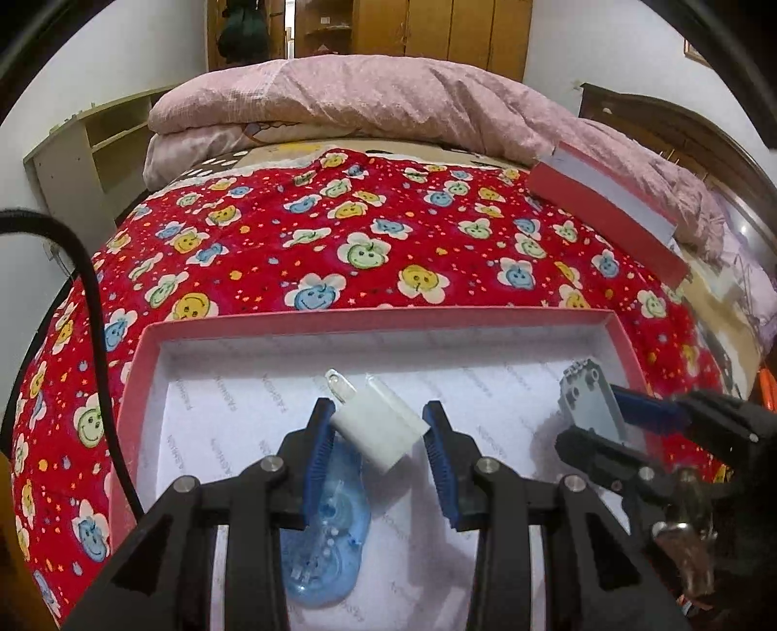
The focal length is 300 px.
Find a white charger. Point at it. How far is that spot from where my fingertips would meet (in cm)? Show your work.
Where the fingertips would meet: pixel (375, 409), depth ≈ 13.1 cm
White charger: pixel (373, 419), depth ≈ 10.1 cm
Ahead = object depth - fingertip depth = 10.1 - 13.1 = -3.0 cm
Right of the fingertips ≈ -0.1 cm
Down from the fingertips ≈ -0.4 cm
Distance = √(ahead² + right² + down²) = √((-3.0)² + (-0.1)² + (-0.4)²) = 3.0 cm
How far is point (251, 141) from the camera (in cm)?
48.4
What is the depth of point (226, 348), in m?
0.138
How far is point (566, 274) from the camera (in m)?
0.241
